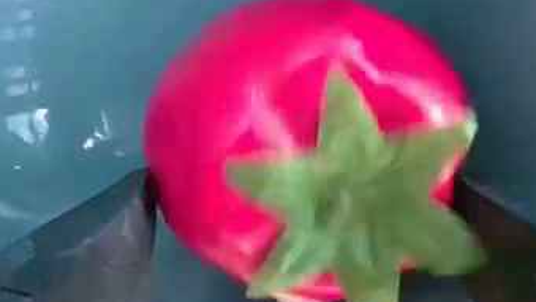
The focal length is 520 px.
<question>What is the distance that the fingertips are from the red tomato at (x=312, y=127)? A rough figure will do. Write numbers in words.</question>
<answer>one inch</answer>
